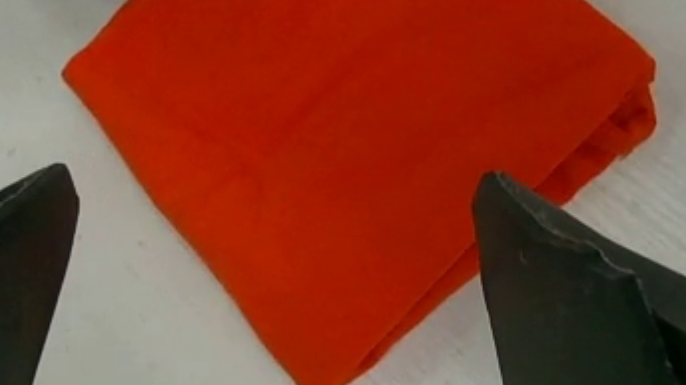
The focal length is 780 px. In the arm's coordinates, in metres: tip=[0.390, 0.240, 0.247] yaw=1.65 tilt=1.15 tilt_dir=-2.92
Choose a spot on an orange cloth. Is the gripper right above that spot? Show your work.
Orange cloth: at (351, 48)
Spot straight below the gripper: (431, 244)
Error right in the image: about -0.034 m
Error up in the image: about 0.090 m
Image right, in the arm's axes = (cos(yaw), sin(yaw)) = (cos(1.65), sin(1.65)) = (-0.079, 0.997)
Image up, in the arm's axes = (-sin(yaw), cos(yaw)) = (-0.997, -0.079)
Move = error right * image right + error up * image up = -0.034 * (-0.079, 0.997) + 0.090 * (-0.997, -0.079) = (-0.087, -0.041) m
Goal = tip + move = (0.390, 0.240) + (-0.087, -0.041) = (0.303, 0.199) m
Distance to move = sqrt((-0.087)^2 + (-0.041)^2) = 0.096 m
Lined up (within 0.02 m)? 0.096 >= 0.02, so no
